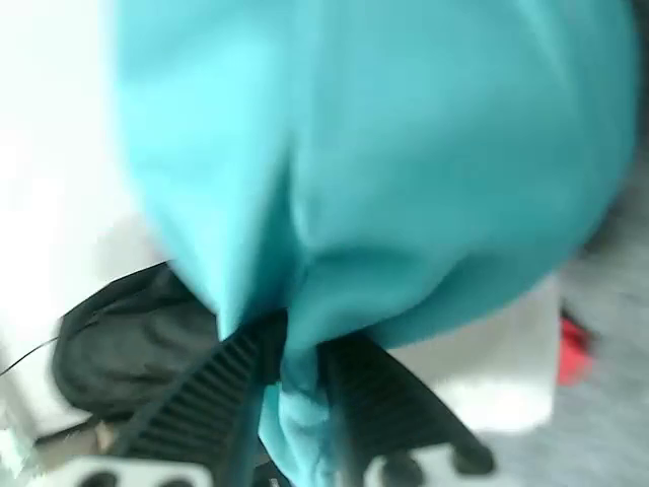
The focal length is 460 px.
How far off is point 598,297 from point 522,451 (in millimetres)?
80

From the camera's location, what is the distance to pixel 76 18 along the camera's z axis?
0.38 meters

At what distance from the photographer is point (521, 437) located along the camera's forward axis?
7.64 inches

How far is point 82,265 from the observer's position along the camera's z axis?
2.274 feet

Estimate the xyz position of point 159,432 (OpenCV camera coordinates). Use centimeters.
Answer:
(-3.0, 3.5, 8.5)

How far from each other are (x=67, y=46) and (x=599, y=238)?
426mm

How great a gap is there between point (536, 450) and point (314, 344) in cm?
13.7

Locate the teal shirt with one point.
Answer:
[385,172]

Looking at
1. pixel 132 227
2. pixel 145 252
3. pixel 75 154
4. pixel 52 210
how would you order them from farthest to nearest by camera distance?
pixel 145 252, pixel 132 227, pixel 52 210, pixel 75 154

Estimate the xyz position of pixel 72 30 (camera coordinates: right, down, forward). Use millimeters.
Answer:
(-209, -179, 383)

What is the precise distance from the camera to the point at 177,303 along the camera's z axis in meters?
0.55

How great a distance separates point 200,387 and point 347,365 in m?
0.03

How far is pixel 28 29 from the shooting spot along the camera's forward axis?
36.5 centimetres

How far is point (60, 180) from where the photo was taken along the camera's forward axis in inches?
20.64

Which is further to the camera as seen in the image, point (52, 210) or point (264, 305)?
point (52, 210)

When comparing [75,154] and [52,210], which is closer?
[75,154]

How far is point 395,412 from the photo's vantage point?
0.09 m

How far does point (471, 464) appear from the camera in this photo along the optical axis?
7.4 cm
